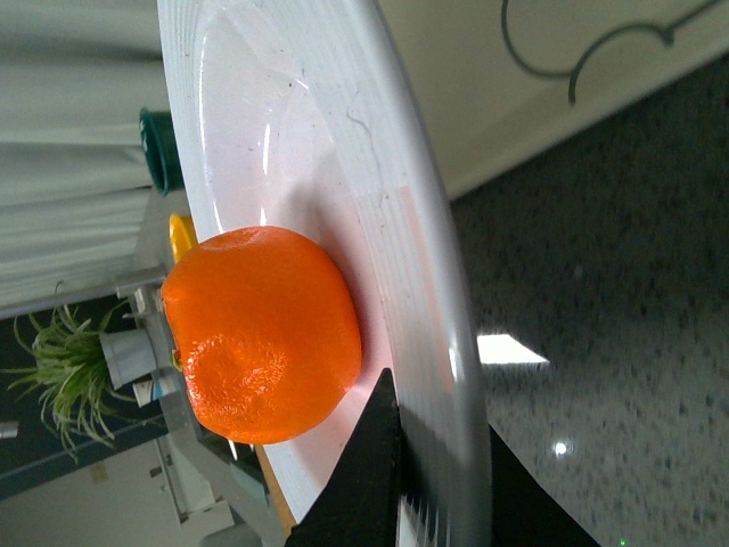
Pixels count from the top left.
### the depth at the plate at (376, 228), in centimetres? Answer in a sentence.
The plate at (376, 228) lies at roughly 7.1 centimetres from the camera.

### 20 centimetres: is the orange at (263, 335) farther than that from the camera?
No

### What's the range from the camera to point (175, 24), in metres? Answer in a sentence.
Relative to the camera, point (175, 24) sits at a depth of 0.149 metres.

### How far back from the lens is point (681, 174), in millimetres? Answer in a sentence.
The camera sees point (681, 174) at a depth of 126 millimetres.

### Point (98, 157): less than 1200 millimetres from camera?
Yes

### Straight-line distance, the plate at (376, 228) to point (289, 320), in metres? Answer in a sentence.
The Euclidean distance from the plate at (376, 228) to point (289, 320) measures 0.072 metres.

